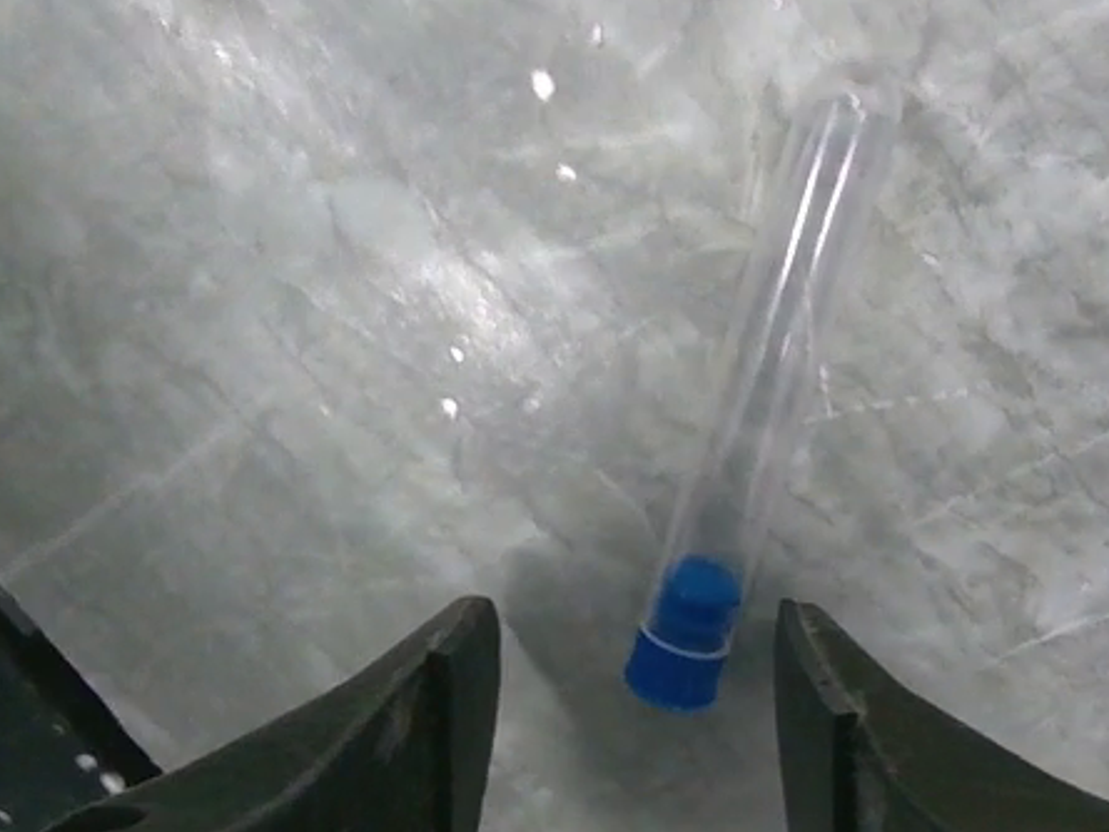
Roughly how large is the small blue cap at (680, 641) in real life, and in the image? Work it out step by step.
Actual size ≈ 2.2 cm
Edge pixels: (664, 705), (702, 558)
Size in pixels = √((702 − 664)² + (705 − 558)²) = 152 px
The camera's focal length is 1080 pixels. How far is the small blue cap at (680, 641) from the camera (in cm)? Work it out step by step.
Distance from the camera = focal length × actual size / size in pixels = 1080 × 2.2 / 152 = 15.6 cm
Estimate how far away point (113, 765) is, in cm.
17.8
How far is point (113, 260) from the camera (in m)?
0.151
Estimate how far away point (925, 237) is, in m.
0.135
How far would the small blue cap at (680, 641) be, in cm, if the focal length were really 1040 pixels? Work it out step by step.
Distance from the camera = focal length × actual size / size in pixels = 1040 × 2.2 / 152 = 15.1 cm
